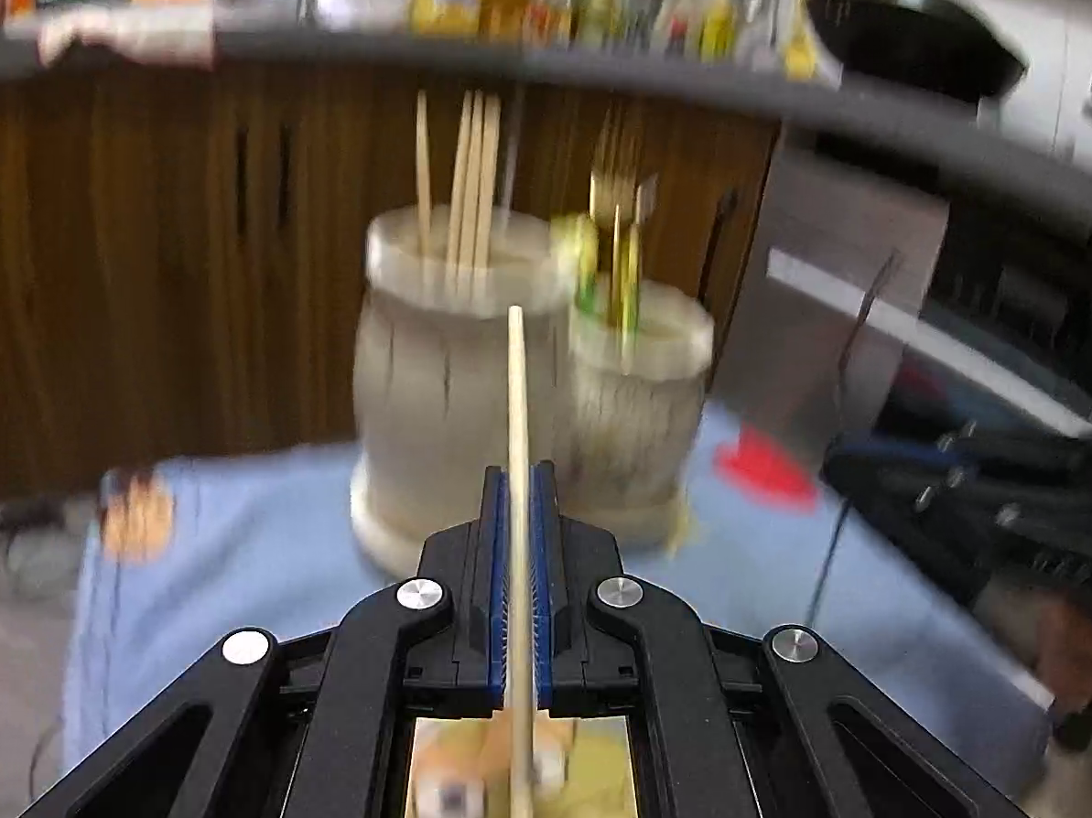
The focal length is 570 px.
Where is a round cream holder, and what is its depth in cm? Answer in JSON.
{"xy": [432, 325], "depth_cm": 19.6}
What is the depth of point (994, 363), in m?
0.353
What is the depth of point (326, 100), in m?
0.698
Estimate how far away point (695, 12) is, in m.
1.062
